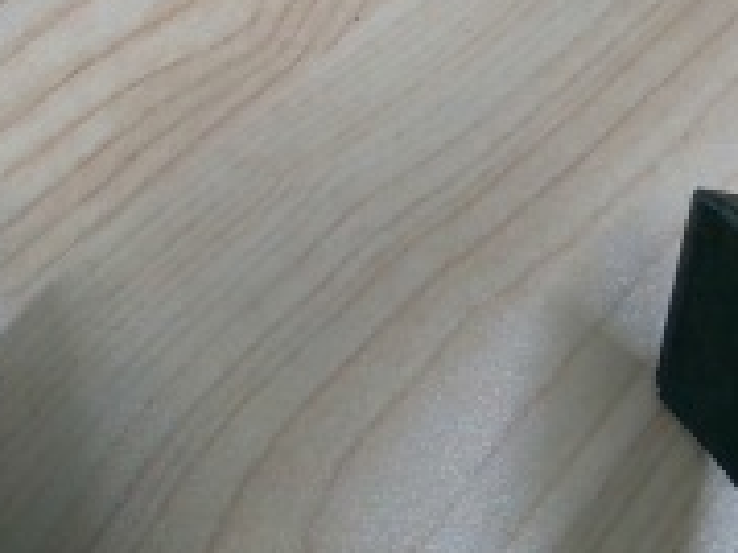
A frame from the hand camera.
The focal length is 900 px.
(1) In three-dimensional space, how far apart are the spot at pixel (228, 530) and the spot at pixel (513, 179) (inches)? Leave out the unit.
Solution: 2.2
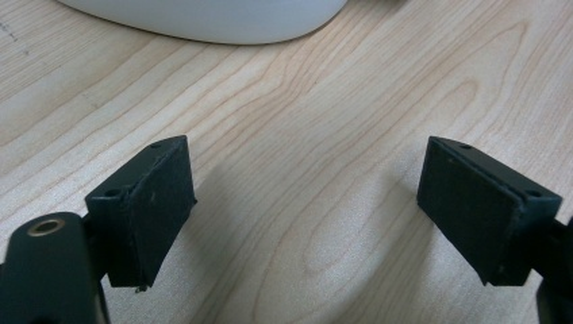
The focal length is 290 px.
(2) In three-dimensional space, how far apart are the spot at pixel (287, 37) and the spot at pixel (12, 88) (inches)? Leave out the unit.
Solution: 4.6
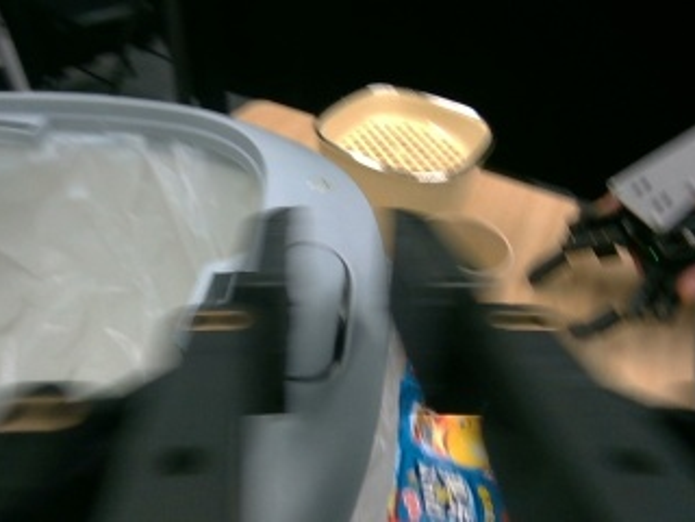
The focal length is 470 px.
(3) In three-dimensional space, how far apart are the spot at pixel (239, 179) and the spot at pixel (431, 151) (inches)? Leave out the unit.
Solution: 12.0
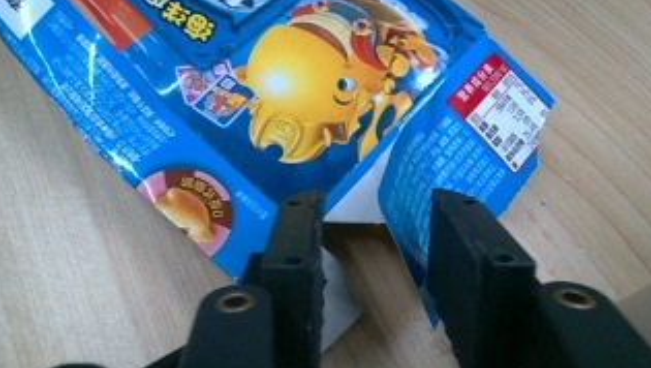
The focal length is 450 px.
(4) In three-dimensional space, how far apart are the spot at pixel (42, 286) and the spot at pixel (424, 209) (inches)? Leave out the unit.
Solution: 4.1
